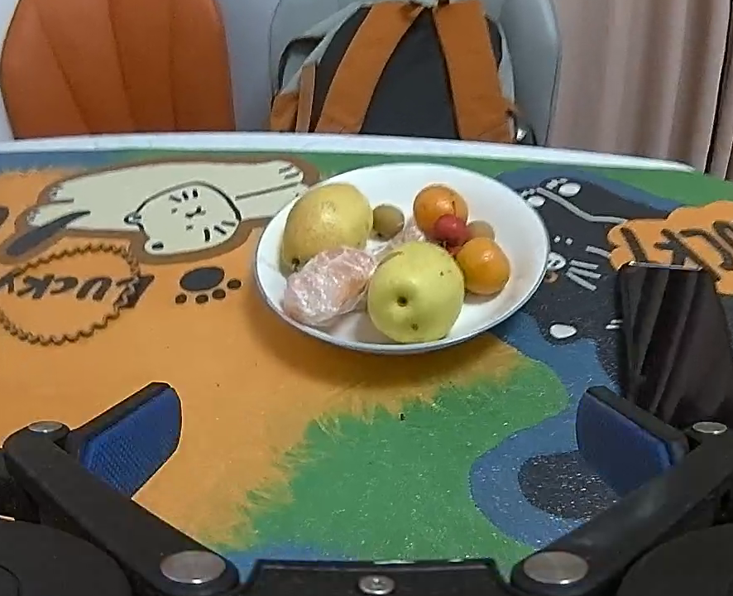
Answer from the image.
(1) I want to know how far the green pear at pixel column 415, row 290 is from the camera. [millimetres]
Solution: 362 mm
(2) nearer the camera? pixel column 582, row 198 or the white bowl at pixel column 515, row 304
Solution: The white bowl at pixel column 515, row 304
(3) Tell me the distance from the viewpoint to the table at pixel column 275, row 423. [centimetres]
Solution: 37.8 cm
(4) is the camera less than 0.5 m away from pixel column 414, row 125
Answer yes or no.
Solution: No
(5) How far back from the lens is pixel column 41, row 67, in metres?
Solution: 1.057 m
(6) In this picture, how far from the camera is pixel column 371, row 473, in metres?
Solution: 0.345 m
